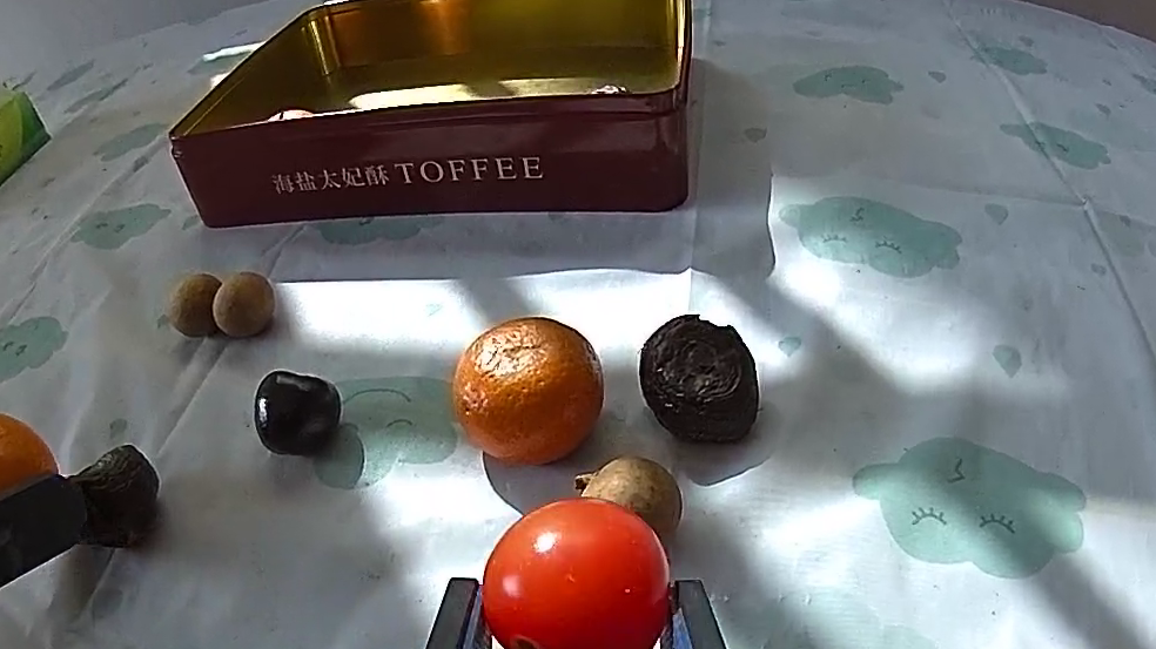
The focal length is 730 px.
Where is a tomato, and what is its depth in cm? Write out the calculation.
Location: (576, 592)
Endpoints: (482, 592), (669, 592)
Apparent size = 669 - 482 = 187 px
Real size ≈ 2.9 cm
Depth = focal length * real size / apparent size = 730 * 2.9 / 187 = 11.3 cm
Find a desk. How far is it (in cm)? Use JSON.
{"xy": [1108, 349], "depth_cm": 21.0}
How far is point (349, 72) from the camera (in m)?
0.412
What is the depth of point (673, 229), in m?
0.267
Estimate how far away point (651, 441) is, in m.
0.205
